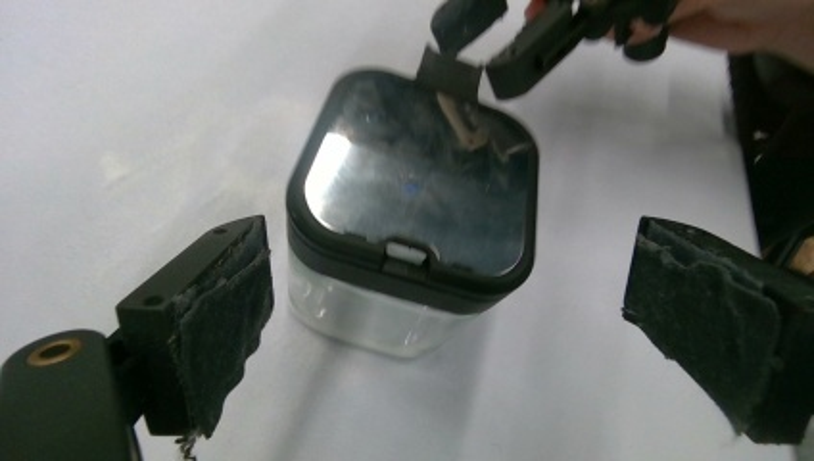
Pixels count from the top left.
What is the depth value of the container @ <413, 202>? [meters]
0.122 meters.
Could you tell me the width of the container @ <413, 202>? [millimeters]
74 millimeters.
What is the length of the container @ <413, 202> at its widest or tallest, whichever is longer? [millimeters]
107 millimeters.
